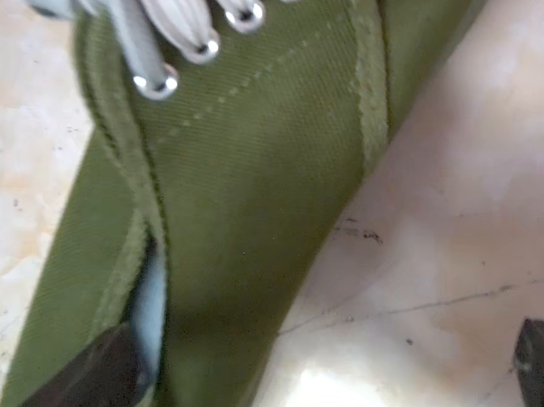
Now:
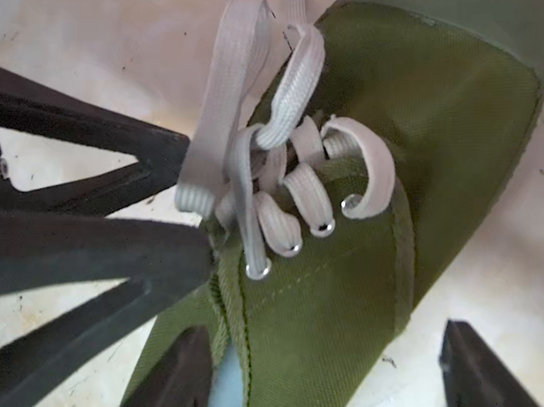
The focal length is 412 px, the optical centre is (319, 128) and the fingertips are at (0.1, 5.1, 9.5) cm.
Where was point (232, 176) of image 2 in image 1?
out of view
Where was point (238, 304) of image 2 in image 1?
[134, 137]
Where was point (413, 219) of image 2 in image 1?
[378, 8]
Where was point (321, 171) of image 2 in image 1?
out of view
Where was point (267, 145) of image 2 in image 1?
out of view
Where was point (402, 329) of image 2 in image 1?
[373, 168]
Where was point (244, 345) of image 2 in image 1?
[153, 199]
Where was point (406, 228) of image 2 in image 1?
[369, 14]
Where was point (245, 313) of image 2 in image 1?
[147, 151]
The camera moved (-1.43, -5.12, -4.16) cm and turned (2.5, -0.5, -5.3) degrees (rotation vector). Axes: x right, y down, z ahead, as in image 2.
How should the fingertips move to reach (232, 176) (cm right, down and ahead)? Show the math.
Same point in image 1: out of view, so can't triangulate
Estimated depth ≈ 12.9 cm
Right of the camera = (x − centre x) × depth ÷ focal length = (232 − 319) × 12.9 ÷ 412 = -2.7 cm
Down from the camera = (y − centre y) × depth ÷ focal length = (176 − 128) × 12.9 ÷ 412 = 1.5 cm
Offset = (right, down, depth) − fingertips = (-2.7, 1.5, 12.9) − (0.1, 5.1, 9.5) = (-2.8, -3.6, 3.4) cm
Between the fingers? no
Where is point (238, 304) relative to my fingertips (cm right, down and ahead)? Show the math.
Same point in image 1: (134, 137)
Lens distortion: small
Without the rotation = (134, 137) rotated by (-2.5, 0.5, 5.3) degrees = (137, 138)
Parallax in y = 138 − 304 = -166 px
Pixels from centre = 138 − 128 = 10 px
Depth = (focal length × move down − pixels from centre × move ahead) ÷ parallax = (412 × (-5.12) − 10 × (-4.16)) ÷ (-166) = (-2109.44 − (-41.6)) ÷ (-166) = -2067.84 ÷ (-166) = 12.5 cm
Right of the camera ≈ -2.4 cm
Down from the camera ≈ 5.0 cm
Offset = (right, down, depth) − fingertips = (-2.4, 5.0, 12.5) − (0.1, 5.1, 9.5) = (-2.5, -0.1, 3.0) cm
Between the fingers? no
